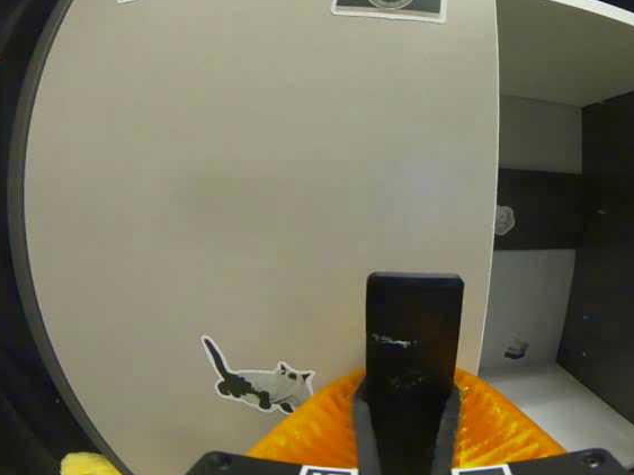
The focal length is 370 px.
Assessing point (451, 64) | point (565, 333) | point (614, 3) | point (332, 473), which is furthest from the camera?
point (565, 333)

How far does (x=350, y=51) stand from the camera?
131 mm

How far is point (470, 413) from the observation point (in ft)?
0.312

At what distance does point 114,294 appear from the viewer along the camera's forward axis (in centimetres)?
15.9

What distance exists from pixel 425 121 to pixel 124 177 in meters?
0.136

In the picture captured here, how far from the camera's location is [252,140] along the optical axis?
5.52 inches

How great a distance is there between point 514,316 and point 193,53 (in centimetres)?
47.3

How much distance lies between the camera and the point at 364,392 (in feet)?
0.385

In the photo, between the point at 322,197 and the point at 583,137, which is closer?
the point at 322,197

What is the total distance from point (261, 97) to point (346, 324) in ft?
0.369

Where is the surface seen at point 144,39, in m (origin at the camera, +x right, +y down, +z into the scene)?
(-0.092, -0.104, 0.138)

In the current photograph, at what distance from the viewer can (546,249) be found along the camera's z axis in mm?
394

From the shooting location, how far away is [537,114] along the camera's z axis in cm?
37.7

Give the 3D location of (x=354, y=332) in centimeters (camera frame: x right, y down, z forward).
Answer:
(1.4, 4.6, 14.9)

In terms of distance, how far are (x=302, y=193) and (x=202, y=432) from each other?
0.518 feet

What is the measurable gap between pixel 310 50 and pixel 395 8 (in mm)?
44

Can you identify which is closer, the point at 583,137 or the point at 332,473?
the point at 332,473

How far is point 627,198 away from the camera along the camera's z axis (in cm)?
28.8

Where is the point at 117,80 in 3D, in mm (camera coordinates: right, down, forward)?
(-104, -81, 142)

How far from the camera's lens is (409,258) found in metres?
0.141

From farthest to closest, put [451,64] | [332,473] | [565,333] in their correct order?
1. [565,333]
2. [451,64]
3. [332,473]

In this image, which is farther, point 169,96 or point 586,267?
point 586,267

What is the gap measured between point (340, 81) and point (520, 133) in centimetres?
36.6
